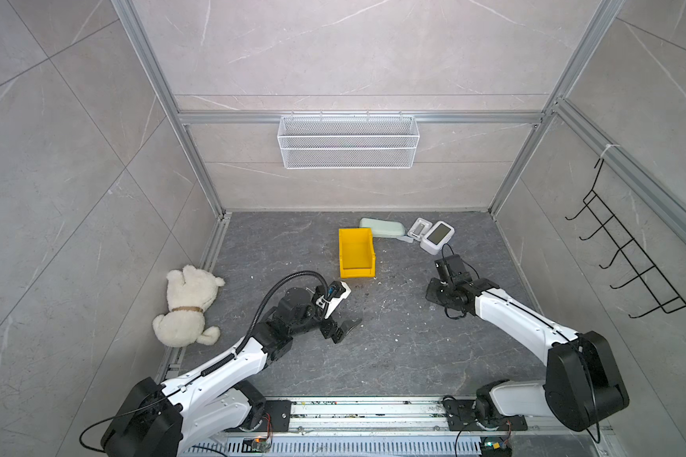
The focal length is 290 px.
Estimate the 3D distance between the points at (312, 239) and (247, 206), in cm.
35.3
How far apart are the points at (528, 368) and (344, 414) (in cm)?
54.6
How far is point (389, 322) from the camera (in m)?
0.919
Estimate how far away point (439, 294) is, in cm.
78.5
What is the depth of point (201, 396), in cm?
45.9
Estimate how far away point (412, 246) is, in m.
1.118
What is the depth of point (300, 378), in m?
0.814
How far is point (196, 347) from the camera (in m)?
0.871
